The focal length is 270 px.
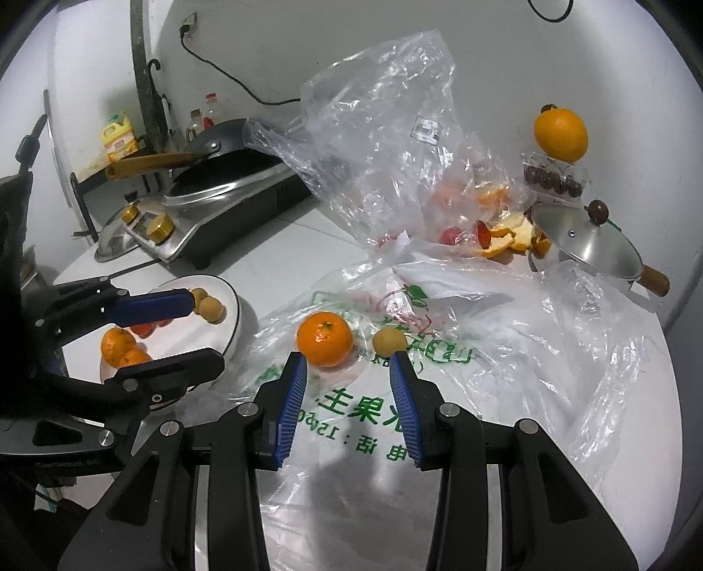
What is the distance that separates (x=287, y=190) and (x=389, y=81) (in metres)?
0.247

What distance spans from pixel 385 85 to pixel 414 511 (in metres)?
0.379

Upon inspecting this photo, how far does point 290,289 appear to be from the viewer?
0.979 ft

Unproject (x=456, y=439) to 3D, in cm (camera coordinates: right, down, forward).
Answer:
(3.1, 4.3, 6.3)

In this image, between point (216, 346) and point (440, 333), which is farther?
point (216, 346)

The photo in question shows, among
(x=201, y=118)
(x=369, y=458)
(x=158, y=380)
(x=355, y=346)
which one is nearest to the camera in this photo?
(x=158, y=380)

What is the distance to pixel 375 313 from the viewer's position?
0.778ft

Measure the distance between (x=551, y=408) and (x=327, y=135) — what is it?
0.336m

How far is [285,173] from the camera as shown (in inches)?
15.19

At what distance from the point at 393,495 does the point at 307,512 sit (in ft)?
0.184

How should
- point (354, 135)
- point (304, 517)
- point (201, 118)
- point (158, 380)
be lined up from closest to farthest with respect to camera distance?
point (158, 380)
point (304, 517)
point (354, 135)
point (201, 118)

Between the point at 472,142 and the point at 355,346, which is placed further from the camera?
the point at 472,142

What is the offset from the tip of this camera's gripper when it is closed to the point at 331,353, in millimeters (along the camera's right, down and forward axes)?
(-13, 12, 65)

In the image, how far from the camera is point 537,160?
32.2 centimetres

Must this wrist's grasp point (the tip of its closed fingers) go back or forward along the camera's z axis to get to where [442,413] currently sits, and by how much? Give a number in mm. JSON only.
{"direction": "back", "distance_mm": 55}

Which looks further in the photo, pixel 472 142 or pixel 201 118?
pixel 201 118

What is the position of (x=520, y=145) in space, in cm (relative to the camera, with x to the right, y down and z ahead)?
(33.8, -27.8, 39.7)

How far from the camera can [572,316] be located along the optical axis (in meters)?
0.134

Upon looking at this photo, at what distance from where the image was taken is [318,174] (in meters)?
0.373

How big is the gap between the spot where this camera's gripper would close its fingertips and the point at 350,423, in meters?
0.078

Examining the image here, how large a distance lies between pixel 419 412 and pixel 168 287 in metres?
0.314

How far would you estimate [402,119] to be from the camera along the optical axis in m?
0.260

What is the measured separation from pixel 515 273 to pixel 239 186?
364 mm

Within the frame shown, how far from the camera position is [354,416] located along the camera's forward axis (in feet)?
0.595

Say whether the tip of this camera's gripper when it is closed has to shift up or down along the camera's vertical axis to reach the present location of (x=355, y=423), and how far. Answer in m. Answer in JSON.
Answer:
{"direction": "down", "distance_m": 0.061}

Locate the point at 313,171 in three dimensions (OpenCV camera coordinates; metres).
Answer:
(-0.050, -0.170, 0.374)

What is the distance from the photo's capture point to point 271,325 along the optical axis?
0.798ft
